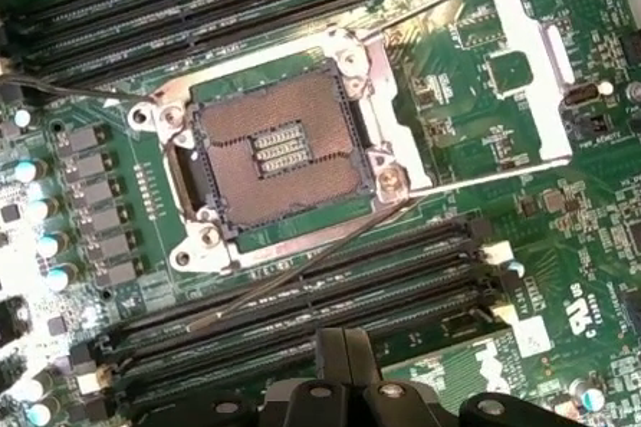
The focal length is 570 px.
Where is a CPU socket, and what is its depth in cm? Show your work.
Position in the image: (283, 147)
Endpoints: (172, 186), (393, 114)
Size in pixels = √((393 - 172)² + (186 - 114)²) = 232 px
Physical size ≈ 8.6 cm
Distance from the camera = focal length · physical size / size in pixels = 570 · 8.6 / 232 = 21.1 cm
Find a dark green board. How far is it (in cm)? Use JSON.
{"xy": [625, 178], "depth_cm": 21.1}
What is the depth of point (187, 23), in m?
0.21
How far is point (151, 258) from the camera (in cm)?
21.3
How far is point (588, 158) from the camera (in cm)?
21.2
